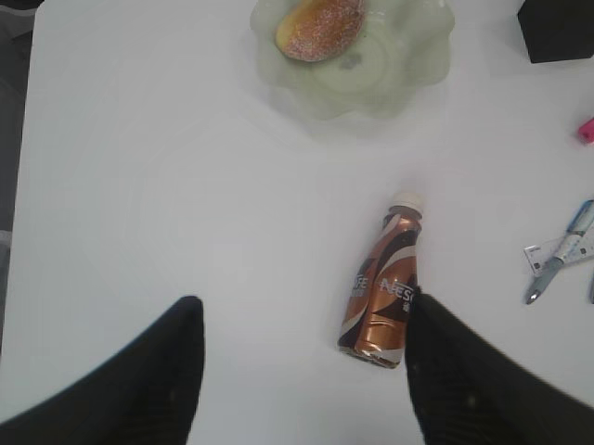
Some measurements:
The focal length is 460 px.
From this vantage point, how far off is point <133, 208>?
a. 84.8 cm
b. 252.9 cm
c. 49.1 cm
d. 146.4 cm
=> c.
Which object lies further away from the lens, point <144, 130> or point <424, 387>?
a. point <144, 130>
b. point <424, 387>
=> a.
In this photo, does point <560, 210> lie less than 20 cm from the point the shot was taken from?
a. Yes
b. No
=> b.
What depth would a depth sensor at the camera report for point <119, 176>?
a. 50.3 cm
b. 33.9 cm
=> a.
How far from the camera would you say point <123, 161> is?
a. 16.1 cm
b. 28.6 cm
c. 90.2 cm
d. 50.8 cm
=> d.
